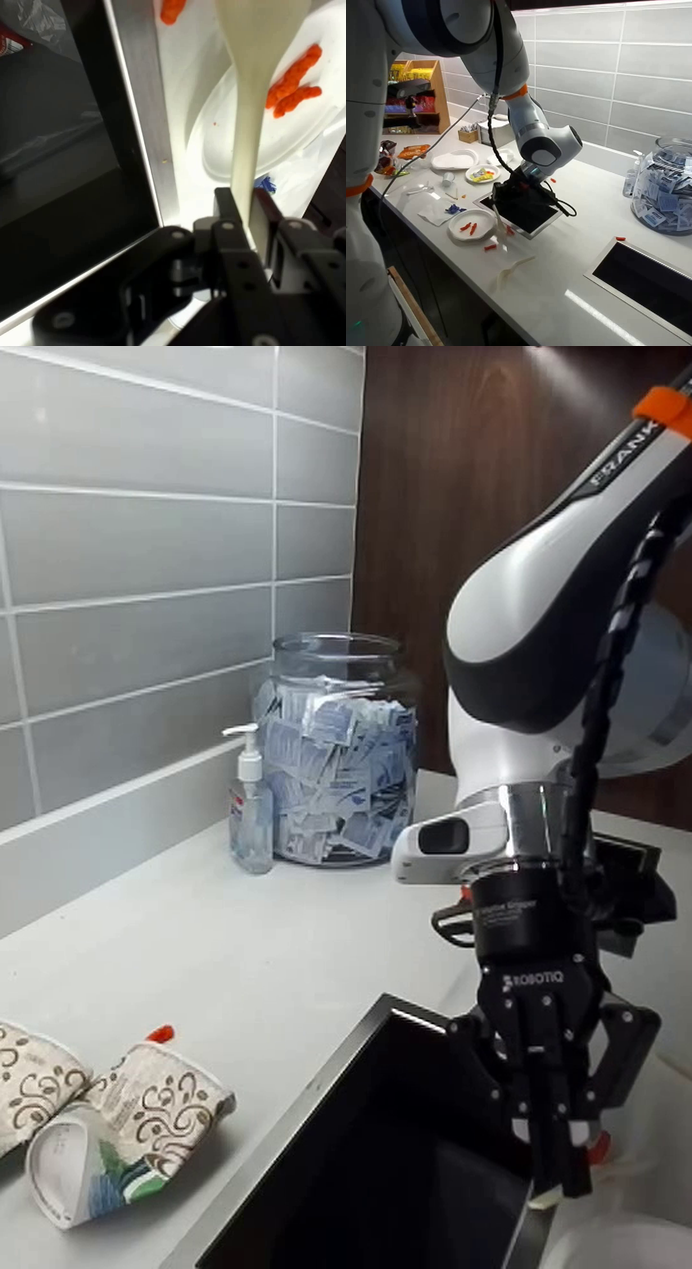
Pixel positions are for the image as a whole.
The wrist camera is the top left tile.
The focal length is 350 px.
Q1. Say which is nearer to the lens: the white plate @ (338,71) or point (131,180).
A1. the white plate @ (338,71)

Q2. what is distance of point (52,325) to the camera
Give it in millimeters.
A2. about 81 mm

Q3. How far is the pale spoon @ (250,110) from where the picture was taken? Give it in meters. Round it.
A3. about 0.15 m

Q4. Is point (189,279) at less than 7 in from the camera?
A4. yes

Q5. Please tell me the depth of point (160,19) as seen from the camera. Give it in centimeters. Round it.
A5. about 14 cm

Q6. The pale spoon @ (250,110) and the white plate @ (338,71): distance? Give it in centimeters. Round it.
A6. about 13 cm

